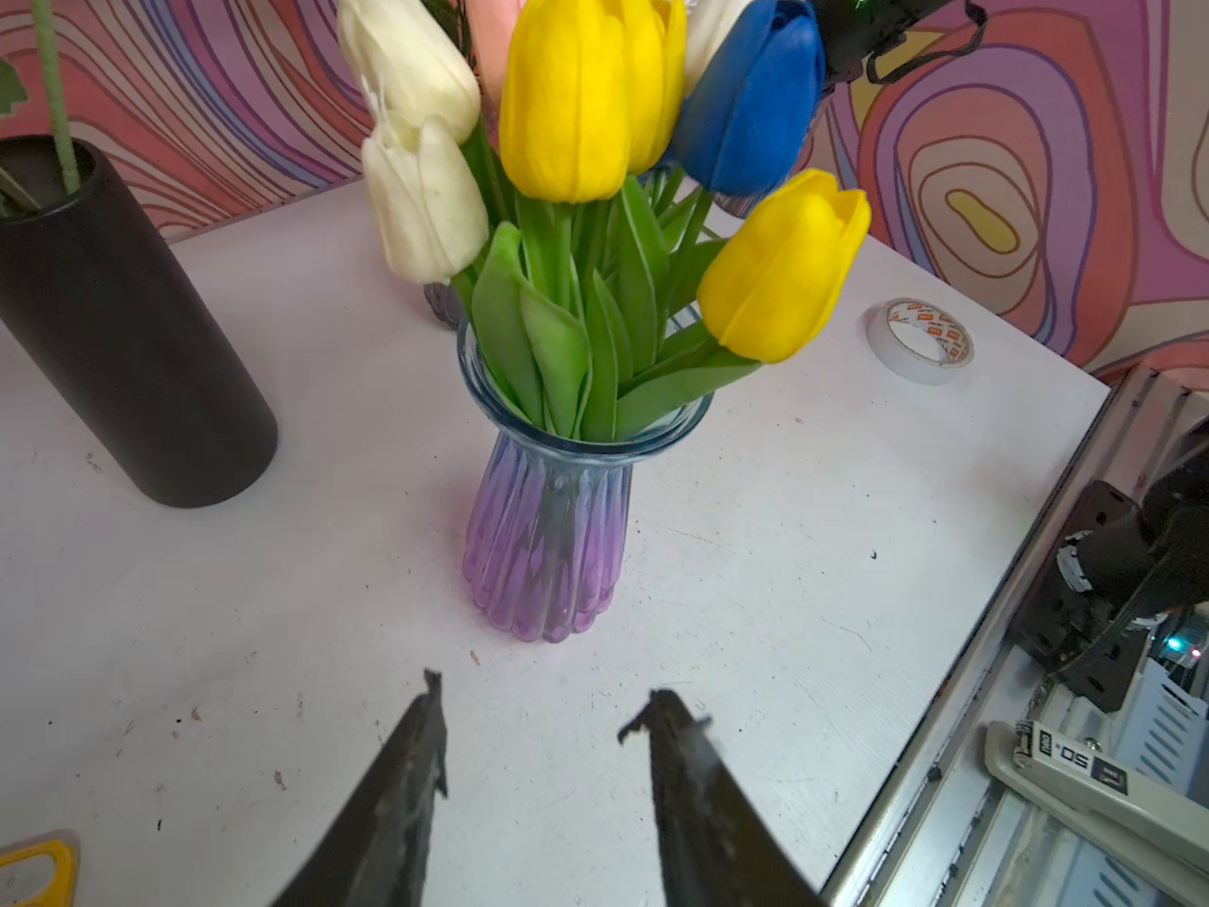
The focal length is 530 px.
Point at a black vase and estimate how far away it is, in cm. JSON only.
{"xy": [78, 276], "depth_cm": 24.3}
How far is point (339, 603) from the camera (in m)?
0.352
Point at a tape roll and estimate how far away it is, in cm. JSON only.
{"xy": [922, 345], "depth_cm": 52.9}
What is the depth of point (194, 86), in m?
0.494
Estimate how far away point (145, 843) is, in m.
0.276
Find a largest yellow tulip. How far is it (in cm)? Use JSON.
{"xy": [600, 39], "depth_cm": 11.4}
